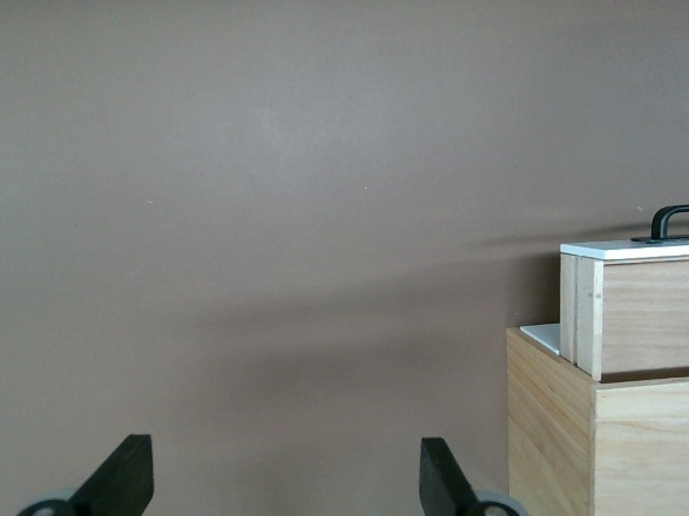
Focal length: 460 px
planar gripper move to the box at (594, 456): 271 mm to the right, 132 mm down
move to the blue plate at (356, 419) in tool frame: no blue plate in view
